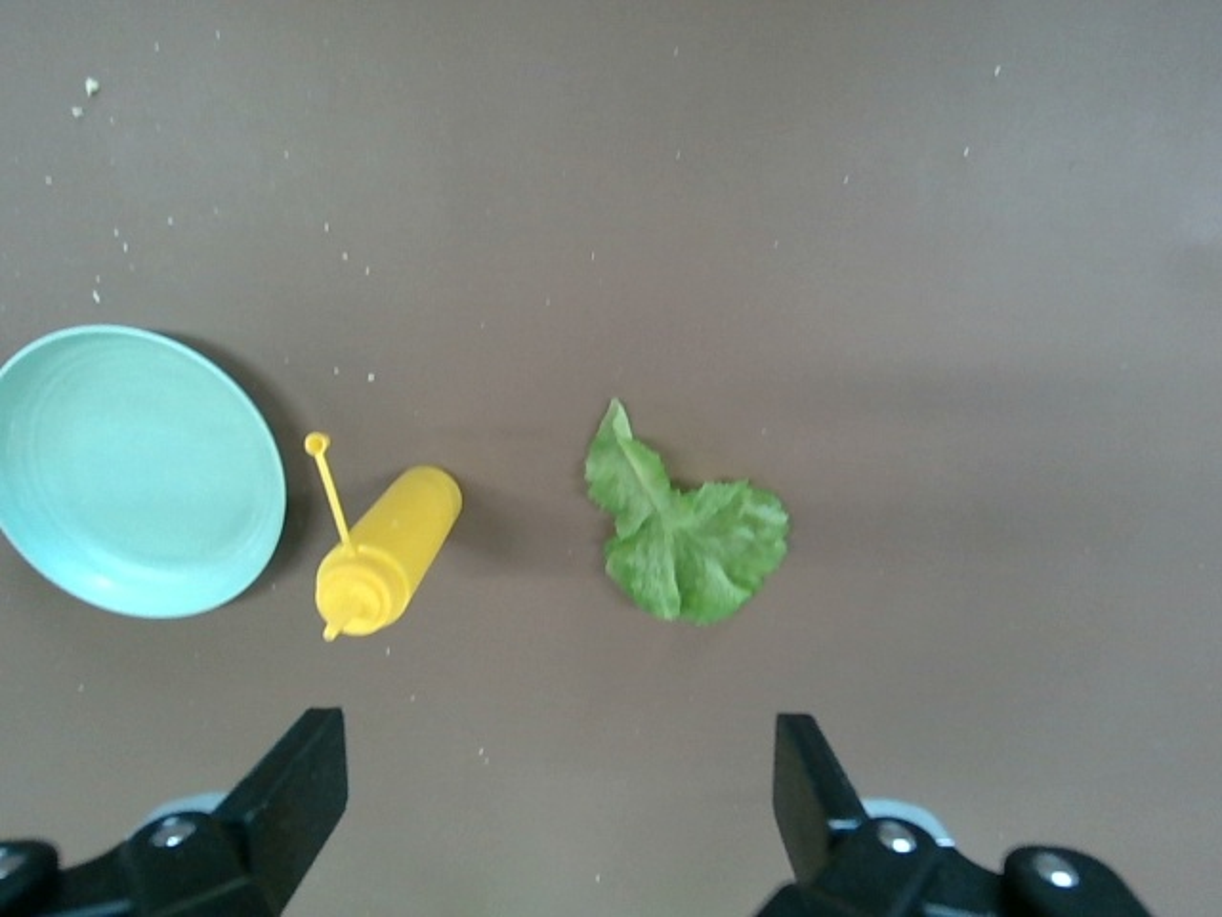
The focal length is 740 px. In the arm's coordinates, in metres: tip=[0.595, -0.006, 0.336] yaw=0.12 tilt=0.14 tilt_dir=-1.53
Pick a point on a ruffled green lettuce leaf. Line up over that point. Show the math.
Ruffled green lettuce leaf: pixel (684, 532)
Spot straight below the gripper: (600, 420)
Offset right in the image: about 0.056 m
Offset up in the image: about -0.074 m
Image right, in the arm's axes = (cos(yaw), sin(yaw)) = (cos(0.12), sin(0.12)) = (0.993, 0.120)
Image up, in the arm's axes = (-sin(yaw), cos(yaw)) = (-0.120, 0.993)
Move = offset right * image right + offset up * image up = 0.056 * (0.993, 0.120) + (-0.074) * (-0.120, 0.993) = (0.064, -0.067) m
Goal = tip + move = (0.595, -0.006) + (0.064, -0.067) = (0.659, -0.073) m
Length of the move = sqrt(0.064^2 + (-0.067)^2) = 0.093 m
Lined up before the move (within 0.02 m)? 0.093 >= 0.02, so no
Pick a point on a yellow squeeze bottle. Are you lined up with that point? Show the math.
Yellow squeeze bottle: pixel (386, 553)
Spot straight below the gripper: (600, 420)
Offset right in the image: about -0.106 m
Offset up in the image: about -0.040 m
Image right, in the arm's axes = (cos(yaw), sin(yaw)) = (cos(0.12), sin(0.12)) = (0.993, 0.120)
Image up, in the arm's axes = (-sin(yaw), cos(yaw)) = (-0.120, 0.993)
Move = offset right * image right + offset up * image up = -0.106 * (0.993, 0.120) + (-0.040) * (-0.120, 0.993) = (-0.100, -0.052) m
Goal = tip + move = (0.595, -0.006) + (-0.100, -0.052) = (0.495, -0.058) m
Length of the move = sqrt((-0.100)^2 + (-0.052)^2) = 0.113 m
Lined up (within 0.02 m)? 0.113 >= 0.02, so no
